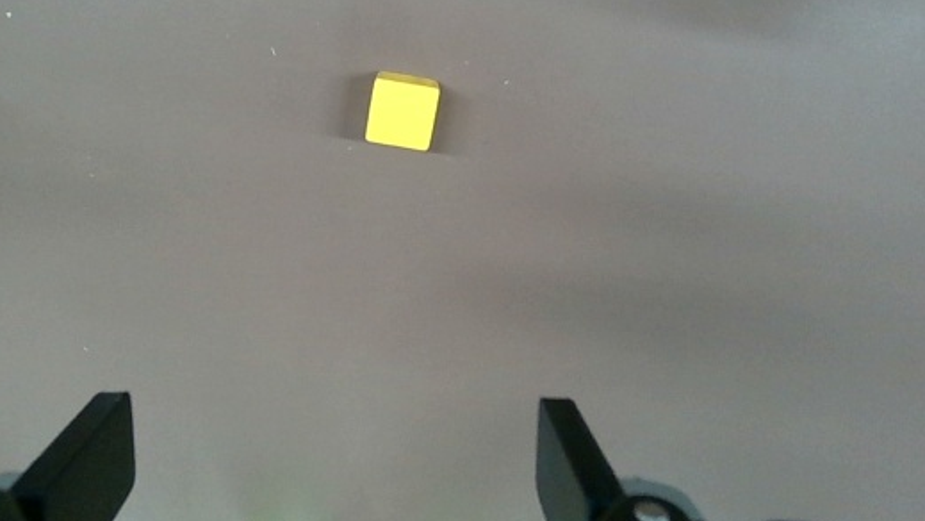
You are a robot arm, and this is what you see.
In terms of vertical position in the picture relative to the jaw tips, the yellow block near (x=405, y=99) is further up.
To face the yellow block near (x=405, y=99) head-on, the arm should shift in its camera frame up.
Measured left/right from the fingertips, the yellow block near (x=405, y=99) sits 2.8 cm to the right.
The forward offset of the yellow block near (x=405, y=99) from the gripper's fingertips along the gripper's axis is 36.9 cm.
